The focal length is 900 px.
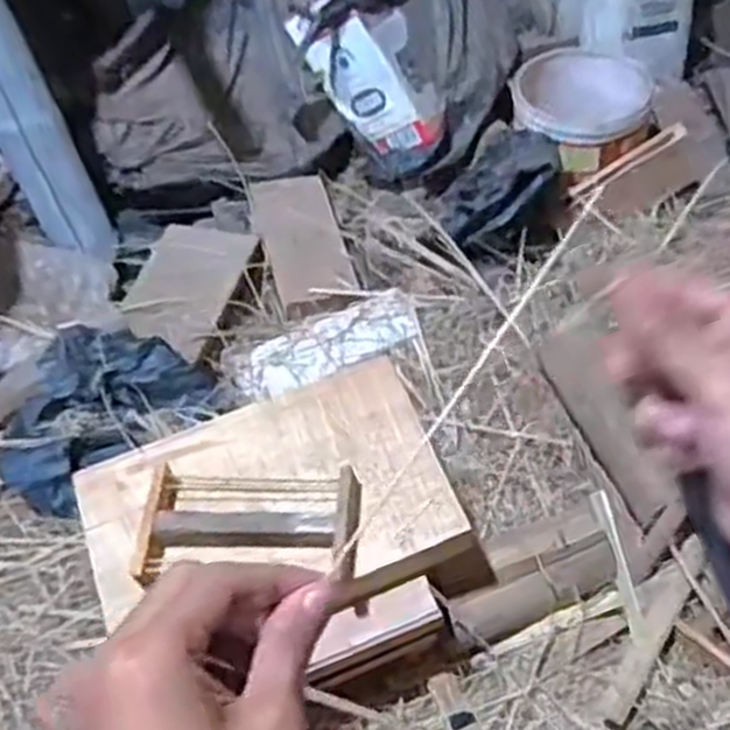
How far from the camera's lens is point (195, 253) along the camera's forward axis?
114.6cm

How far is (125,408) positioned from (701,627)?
647mm

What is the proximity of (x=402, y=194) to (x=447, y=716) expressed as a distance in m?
0.725

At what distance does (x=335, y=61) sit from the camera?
47.90 inches

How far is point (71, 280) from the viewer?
111.9 cm

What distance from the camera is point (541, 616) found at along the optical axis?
788 millimetres

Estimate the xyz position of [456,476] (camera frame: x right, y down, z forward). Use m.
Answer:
(0.103, 0.120, 0.950)

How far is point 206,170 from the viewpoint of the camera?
4.133ft

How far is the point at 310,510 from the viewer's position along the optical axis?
74.4 centimetres

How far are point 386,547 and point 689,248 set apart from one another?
1.842 feet

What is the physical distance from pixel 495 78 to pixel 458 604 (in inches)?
30.84

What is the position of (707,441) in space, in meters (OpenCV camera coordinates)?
(0.126, 0.028, 0.314)

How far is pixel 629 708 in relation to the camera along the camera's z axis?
0.736m

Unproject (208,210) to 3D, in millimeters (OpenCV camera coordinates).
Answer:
(-195, -200, 1248)

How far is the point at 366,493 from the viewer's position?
0.754 meters

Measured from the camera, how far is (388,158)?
1246 mm

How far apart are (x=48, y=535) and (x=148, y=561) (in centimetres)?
27.6
